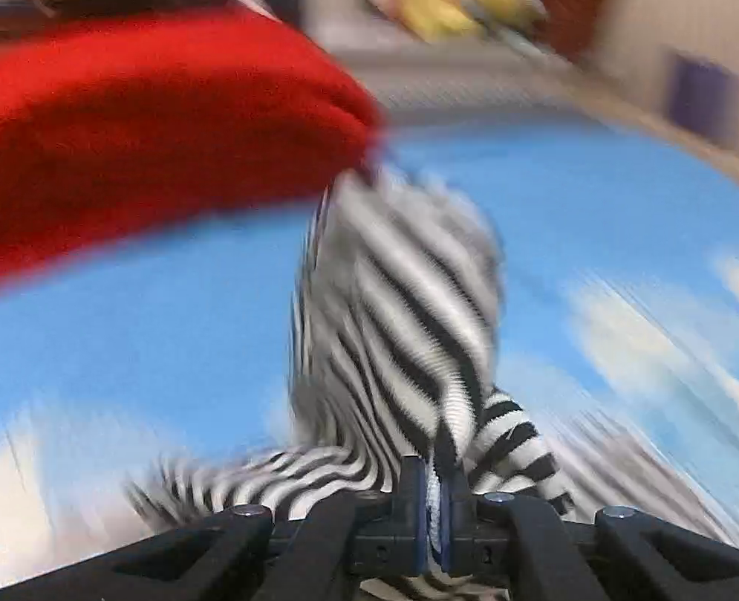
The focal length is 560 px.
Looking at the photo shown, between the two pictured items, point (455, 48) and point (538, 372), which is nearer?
point (538, 372)

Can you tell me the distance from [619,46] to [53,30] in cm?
149.0

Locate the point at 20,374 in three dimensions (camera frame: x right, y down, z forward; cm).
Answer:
(-31.7, 6.0, 42.3)

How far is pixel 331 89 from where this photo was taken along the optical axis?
2.051ft

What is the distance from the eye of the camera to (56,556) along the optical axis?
28.5cm

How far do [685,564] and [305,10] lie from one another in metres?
0.877

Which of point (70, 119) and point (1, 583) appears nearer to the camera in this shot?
point (1, 583)

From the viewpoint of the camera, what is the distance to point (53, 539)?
0.967 feet

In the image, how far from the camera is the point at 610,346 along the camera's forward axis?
0.497m

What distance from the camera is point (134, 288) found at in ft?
1.766

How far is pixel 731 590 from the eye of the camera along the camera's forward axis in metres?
0.055

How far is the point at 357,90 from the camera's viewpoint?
65.3 centimetres

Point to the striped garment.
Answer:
(404, 315)

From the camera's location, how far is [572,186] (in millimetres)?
829

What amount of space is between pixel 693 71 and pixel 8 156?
4.972 feet

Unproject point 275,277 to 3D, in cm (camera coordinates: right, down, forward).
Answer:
(-9.8, -2.4, 56.9)

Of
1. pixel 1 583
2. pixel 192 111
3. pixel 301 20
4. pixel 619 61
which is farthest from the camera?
pixel 619 61

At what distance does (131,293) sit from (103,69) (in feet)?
0.767
